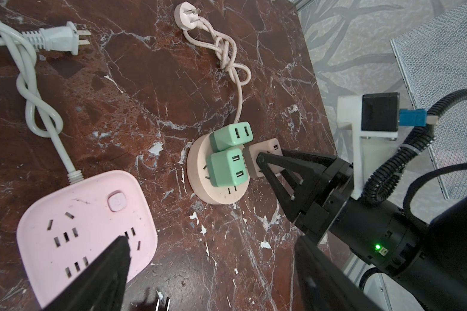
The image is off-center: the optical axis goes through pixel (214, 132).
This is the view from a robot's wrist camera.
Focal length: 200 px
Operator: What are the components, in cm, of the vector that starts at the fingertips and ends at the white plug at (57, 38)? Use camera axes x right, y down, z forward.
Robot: [-15.5, -13.9, 10.5]
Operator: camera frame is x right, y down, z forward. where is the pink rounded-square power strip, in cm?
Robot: [-12.2, 7.2, 17.1]
